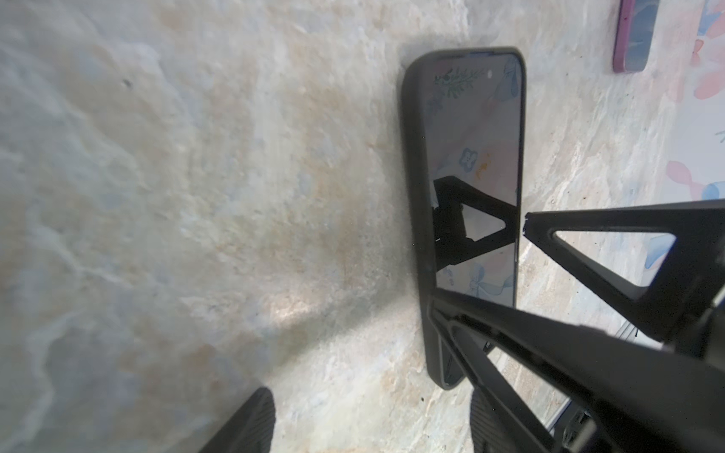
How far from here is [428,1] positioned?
11.1 centimetres

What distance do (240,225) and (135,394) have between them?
0.048 meters

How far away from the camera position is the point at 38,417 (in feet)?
0.210

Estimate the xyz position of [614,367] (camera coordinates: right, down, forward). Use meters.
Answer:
(0.058, 0.030, 0.062)

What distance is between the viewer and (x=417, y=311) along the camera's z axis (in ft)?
0.443

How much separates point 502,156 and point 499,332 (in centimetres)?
8.8

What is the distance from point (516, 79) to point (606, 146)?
0.195 meters

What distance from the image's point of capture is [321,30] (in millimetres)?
88

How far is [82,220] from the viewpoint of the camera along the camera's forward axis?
6.4 centimetres

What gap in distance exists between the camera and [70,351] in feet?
0.215

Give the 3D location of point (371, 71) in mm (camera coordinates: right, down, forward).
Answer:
(3, -50, 101)

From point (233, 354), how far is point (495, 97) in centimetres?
14.3

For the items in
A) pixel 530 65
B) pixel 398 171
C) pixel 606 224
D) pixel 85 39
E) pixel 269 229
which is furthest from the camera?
pixel 530 65

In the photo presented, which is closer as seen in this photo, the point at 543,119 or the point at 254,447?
the point at 254,447

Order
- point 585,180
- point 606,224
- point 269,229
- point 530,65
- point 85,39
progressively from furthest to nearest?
point 585,180 → point 530,65 → point 606,224 → point 269,229 → point 85,39

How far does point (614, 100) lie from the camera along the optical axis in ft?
0.821

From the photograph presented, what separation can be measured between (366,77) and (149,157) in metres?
0.068

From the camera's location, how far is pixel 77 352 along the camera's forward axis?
0.066 metres

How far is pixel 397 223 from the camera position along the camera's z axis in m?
0.119

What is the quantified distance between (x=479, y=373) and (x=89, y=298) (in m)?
0.117

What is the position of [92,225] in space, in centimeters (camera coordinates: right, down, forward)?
(-6.0, 0.0, 6.5)

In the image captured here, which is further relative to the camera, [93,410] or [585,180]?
[585,180]

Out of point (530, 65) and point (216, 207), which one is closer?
point (216, 207)
